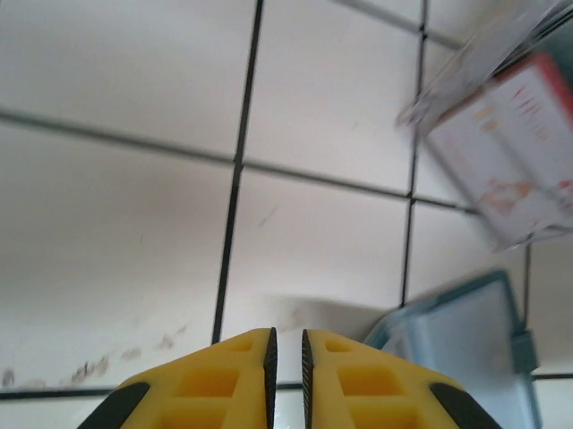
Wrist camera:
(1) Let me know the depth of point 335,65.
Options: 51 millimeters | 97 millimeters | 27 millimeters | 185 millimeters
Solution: 185 millimeters
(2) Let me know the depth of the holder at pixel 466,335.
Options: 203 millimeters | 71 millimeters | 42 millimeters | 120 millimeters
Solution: 203 millimeters
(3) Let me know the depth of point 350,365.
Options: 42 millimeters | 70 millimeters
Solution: 70 millimeters
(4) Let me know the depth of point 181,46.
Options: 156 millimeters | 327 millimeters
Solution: 156 millimeters
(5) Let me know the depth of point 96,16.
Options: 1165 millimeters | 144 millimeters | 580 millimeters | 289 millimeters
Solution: 144 millimeters
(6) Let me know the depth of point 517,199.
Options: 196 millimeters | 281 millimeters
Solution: 196 millimeters
